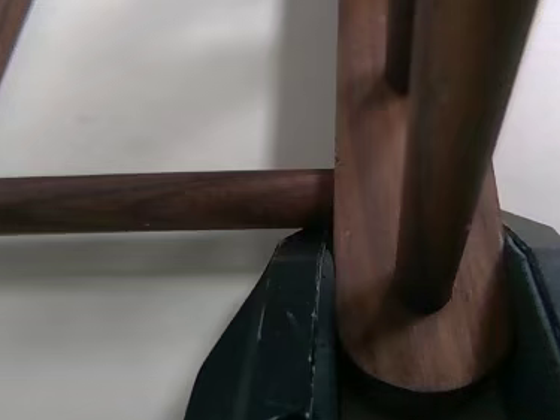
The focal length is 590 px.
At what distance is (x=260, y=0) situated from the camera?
0.140 m

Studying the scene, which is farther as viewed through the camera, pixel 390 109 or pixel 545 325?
pixel 390 109

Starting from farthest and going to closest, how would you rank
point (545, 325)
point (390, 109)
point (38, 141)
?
point (38, 141), point (390, 109), point (545, 325)

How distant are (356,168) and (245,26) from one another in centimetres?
6.3

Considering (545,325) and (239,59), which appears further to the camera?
(239,59)

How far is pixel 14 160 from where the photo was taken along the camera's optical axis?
125mm

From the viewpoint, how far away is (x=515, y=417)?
0.073 m

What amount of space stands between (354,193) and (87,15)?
0.094 metres

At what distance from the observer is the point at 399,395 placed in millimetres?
74

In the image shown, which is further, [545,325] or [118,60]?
[118,60]

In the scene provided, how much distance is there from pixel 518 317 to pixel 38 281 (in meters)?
0.080

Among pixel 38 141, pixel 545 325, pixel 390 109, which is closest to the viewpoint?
pixel 545 325

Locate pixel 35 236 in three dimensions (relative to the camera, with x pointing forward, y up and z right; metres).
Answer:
(0.114, -0.005, -0.044)

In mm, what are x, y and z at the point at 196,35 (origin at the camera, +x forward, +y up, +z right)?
(138, 40, -19)

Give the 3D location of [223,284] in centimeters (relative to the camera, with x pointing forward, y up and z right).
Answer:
(10.1, -1.2, -0.9)

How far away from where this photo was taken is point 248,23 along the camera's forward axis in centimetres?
13.7

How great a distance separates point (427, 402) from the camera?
0.240 ft

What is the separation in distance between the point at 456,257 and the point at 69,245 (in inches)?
2.86

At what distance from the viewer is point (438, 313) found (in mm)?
74

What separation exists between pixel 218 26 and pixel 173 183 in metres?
0.059

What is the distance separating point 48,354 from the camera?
100mm

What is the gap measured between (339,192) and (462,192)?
0.030 metres

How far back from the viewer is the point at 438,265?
0.220ft
